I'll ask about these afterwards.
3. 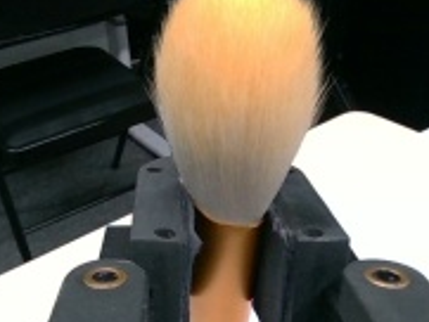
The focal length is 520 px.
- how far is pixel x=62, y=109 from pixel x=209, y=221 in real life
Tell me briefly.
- Around 1.05 meters, point to point.
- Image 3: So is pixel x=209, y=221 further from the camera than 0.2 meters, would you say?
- No
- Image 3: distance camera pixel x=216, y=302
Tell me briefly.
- Close to 0.10 meters.
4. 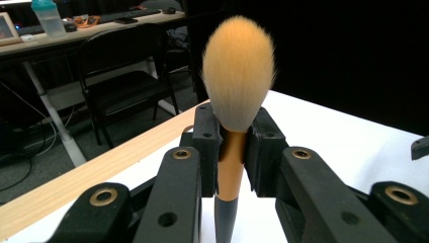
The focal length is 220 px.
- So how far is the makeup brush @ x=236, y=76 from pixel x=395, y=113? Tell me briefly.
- Estimated: 1.01 meters.
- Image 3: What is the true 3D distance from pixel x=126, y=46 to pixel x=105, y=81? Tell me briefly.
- Around 0.51 meters, point to point.
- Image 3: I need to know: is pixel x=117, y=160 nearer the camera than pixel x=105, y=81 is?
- No
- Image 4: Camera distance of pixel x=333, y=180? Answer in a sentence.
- It's roughly 0.06 meters from the lens.
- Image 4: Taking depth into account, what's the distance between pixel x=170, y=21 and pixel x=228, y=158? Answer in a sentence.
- I'd say 1.21 meters.
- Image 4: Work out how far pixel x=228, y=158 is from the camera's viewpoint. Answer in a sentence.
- I'd say 0.10 meters.
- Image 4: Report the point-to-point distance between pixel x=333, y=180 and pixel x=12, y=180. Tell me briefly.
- approx 1.74 meters
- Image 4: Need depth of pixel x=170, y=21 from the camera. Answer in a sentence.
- That's 1.15 meters.
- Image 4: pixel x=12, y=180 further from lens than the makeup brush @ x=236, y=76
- Yes
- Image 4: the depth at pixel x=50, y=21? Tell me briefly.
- About 0.93 meters.
